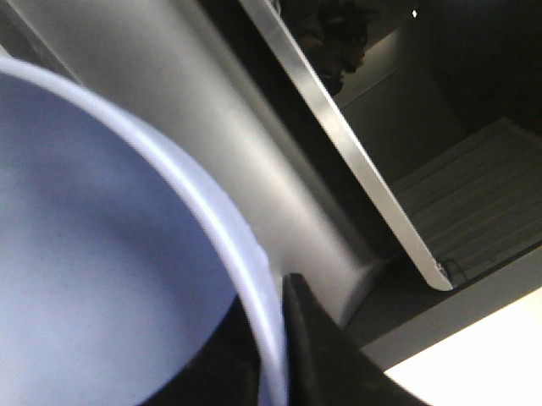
<question>Would you say the light-blue bowl @ [85, 255] sits under 0.1 meters away from the camera? Answer in JSON.</question>
<answer>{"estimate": false}</answer>
<question>what is distance of the spot at pixel [315, 310] to the camera
(in meters) Answer in JSON.</question>
<answer>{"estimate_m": 0.09}</answer>
<question>depth of the spot at pixel [99, 72]
(in meters) Answer in JSON.</question>
<answer>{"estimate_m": 0.28}</answer>
<question>Which is the more distant of the spot at pixel [34, 376] and the spot at pixel [229, 387]? Answer in JSON.</question>
<answer>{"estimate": "spot at pixel [34, 376]"}</answer>
<question>From the camera, how far is the spot at pixel [201, 83], in meters? Answer in JSON.</question>
<answer>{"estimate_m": 0.31}</answer>
